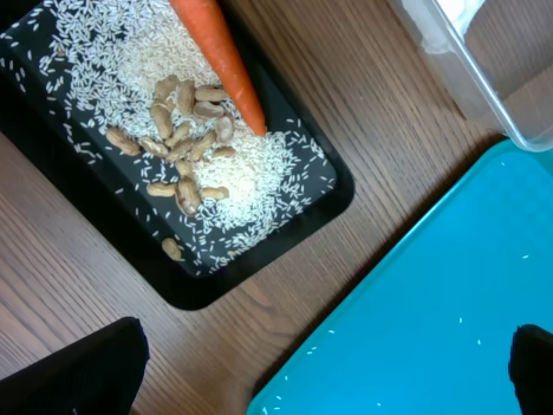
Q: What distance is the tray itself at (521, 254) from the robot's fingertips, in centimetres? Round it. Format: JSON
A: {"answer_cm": 35}
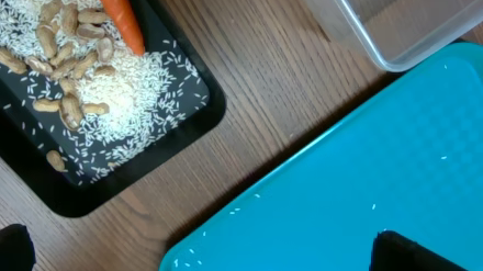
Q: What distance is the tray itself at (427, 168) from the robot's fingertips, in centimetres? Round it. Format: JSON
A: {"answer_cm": 38}
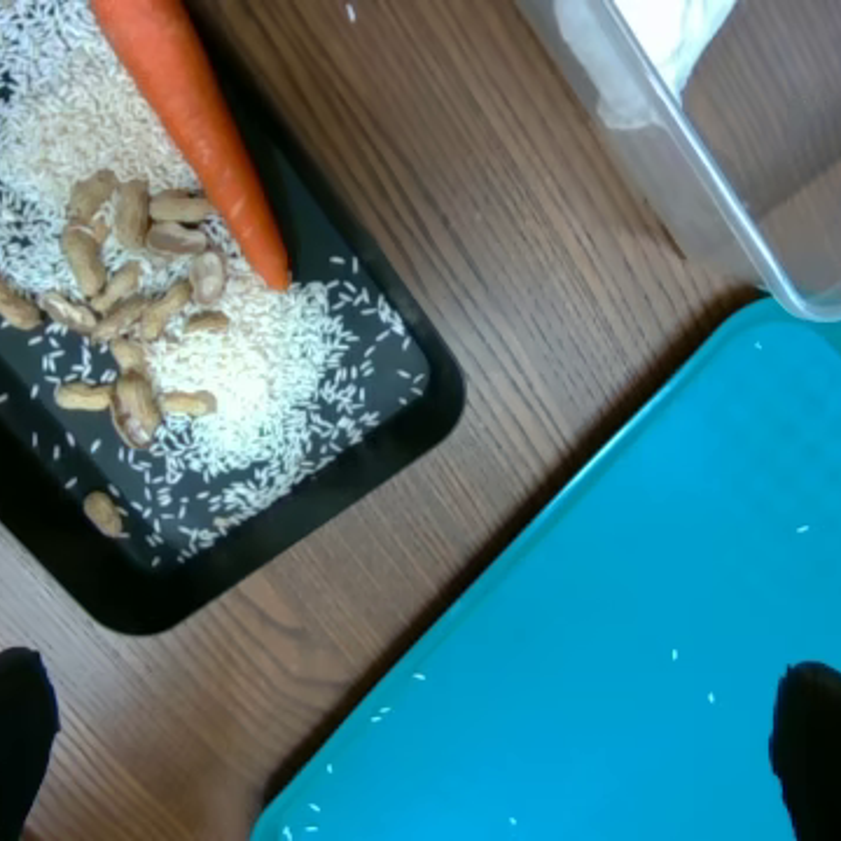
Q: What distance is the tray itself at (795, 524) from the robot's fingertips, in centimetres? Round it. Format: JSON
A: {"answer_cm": 34}
